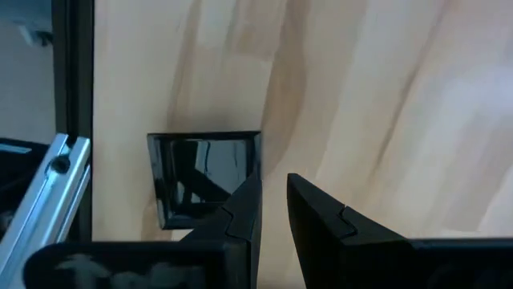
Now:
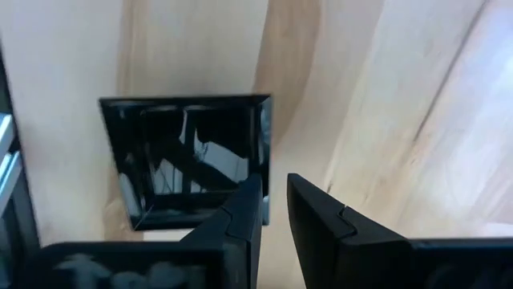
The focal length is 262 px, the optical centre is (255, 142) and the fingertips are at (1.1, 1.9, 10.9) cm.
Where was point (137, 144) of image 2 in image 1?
[168, 165]
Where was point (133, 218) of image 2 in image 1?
[161, 220]
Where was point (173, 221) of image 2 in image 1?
[190, 223]
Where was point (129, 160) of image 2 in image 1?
[162, 176]
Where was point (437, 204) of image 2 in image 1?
[398, 213]
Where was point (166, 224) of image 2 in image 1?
[185, 225]
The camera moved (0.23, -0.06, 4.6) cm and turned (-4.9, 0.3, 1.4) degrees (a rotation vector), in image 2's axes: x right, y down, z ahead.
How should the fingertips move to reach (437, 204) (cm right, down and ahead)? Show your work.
Match in image 1: (398, 213)
Lens distortion: small
With the camera's turn undone = (398, 213) rotated by (4.9, -0.3, -1.4) degrees = (395, 186)
Shift in x = 395 - 437 = -42 px
Pixels from centre = 395 - 255 = 140 px
Depth = (focal length × move right - pixels from centre × move ahead) / shift = (262 × 0.23 - 140 × 4.6) / (-42) = (60.26 - 644) / (-42) = -583.74 / (-42) = 13.9 cm
Right of the camera = (x - centre x) × depth / focal length = (437 - 255) × 13.9 / 262 = 9.7 cm
Down from the camera = (y - centre y) × depth / focal length = (204 - 142) × 13.9 / 262 = 3.3 cm
Offset = (right, down, depth) - fingertips = (9.7, 3.3, 13.9) - (1.1, 1.9, 10.9) = (8.6, 1.4, 3.0) cm
Between the fingers? no
